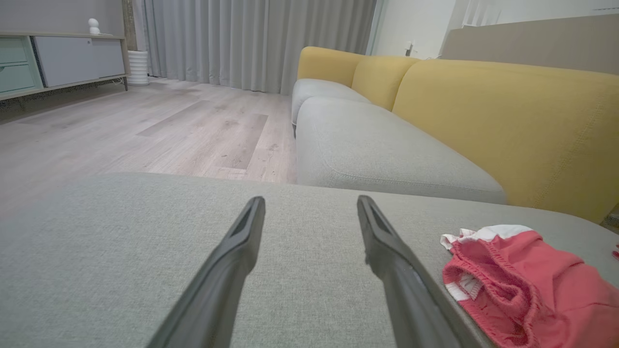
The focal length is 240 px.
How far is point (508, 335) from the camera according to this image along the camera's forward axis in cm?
18.7

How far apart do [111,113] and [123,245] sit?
6.580 ft

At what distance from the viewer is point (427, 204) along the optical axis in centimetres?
41.3

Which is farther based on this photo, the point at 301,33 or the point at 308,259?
the point at 301,33

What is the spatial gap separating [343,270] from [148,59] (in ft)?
13.350

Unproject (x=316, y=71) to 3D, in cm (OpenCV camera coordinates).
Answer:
(8.5, -124.3, 259.3)

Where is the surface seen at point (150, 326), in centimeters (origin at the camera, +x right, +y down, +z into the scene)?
(-12.0, 10.8, 17.3)

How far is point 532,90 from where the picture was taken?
667 mm

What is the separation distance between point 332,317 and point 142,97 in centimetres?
270.6

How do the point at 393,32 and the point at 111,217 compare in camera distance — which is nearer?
the point at 111,217

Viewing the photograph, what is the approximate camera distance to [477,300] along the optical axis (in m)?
0.218

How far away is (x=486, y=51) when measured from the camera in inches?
47.62

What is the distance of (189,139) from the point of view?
1.465m

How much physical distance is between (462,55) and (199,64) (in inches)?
124.45

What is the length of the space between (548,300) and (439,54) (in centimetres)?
188.3

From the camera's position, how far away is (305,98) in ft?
5.251

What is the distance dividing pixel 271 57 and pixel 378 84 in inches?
79.71

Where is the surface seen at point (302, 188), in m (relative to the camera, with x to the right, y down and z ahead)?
(-0.013, 0.008, 0.418)

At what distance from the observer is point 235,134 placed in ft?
5.469

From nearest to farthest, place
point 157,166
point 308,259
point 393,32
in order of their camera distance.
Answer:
point 308,259, point 157,166, point 393,32

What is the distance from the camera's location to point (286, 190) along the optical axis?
0.397m

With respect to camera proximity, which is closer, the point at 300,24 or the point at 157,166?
the point at 157,166

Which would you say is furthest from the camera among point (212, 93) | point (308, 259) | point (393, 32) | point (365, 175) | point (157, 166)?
point (212, 93)
